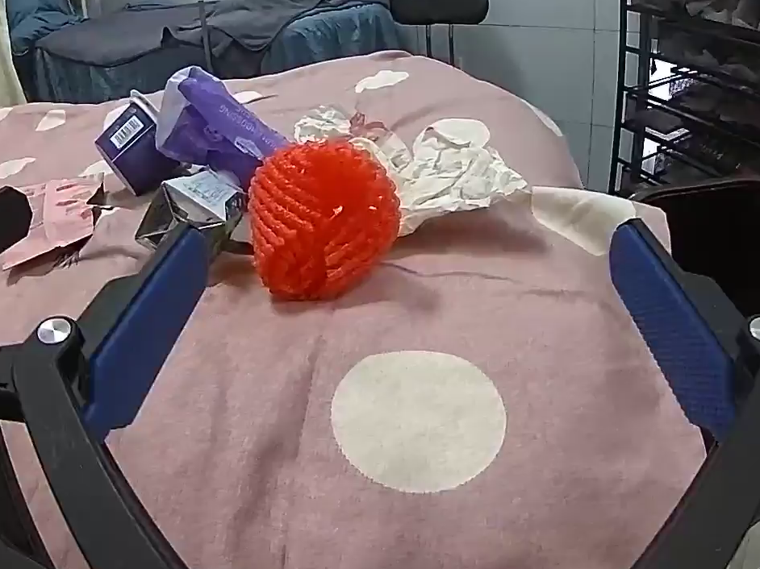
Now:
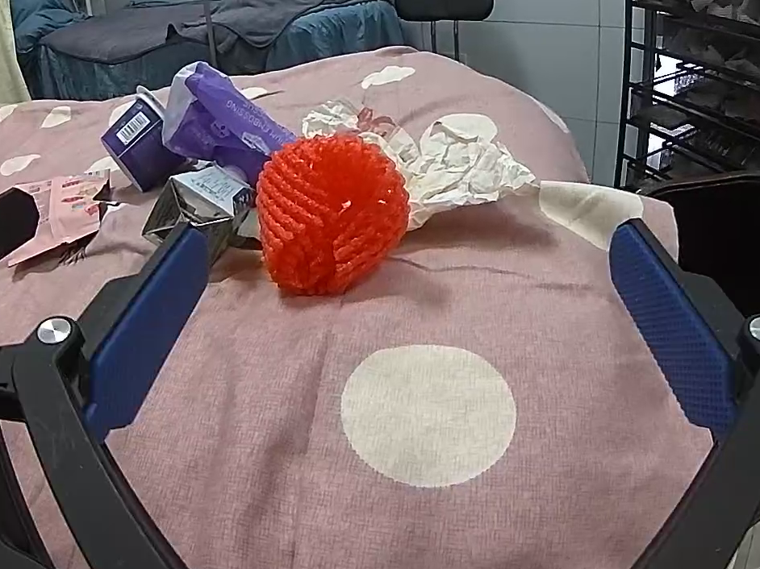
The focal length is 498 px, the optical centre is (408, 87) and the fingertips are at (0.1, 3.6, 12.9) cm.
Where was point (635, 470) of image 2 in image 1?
[625, 476]
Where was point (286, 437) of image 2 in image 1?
[277, 442]
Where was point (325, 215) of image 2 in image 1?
[316, 221]
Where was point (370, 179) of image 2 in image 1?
[361, 185]
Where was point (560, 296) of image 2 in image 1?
[551, 302]
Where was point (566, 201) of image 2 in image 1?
[558, 207]
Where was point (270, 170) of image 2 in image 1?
[262, 175]
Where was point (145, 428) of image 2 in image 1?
[136, 433]
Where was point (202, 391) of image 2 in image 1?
[193, 396]
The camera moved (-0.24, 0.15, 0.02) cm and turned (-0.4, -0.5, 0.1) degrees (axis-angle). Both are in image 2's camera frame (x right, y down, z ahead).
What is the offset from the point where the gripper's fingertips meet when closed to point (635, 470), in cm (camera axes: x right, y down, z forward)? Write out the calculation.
Same point in image 1: (625, 476)
Lens distortion: too large to triangulate
Depth by eye ≈ 13.3 cm
Right of the camera ≈ 8.7 cm
Down from the camera ≈ 14.7 cm
From the fingertips = (right, down, depth) − fingertips = (8.7, 14.7, 13.3) − (0.1, 3.6, 12.9) = (8.6, 11.1, 0.4) cm
Between the fingers? no
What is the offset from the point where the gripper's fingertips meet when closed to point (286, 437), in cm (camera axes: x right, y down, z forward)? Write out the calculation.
Same point in image 1: (277, 442)
Lens distortion: too large to triangulate
Depth by eye ≈ 14.9 cm
Right of the camera ≈ -4.6 cm
Down from the camera ≈ 13.2 cm
From the fingertips = (right, down, depth) − fingertips = (-4.6, 13.2, 14.9) − (0.1, 3.6, 12.9) = (-4.7, 9.6, 2.0) cm
Between the fingers? no
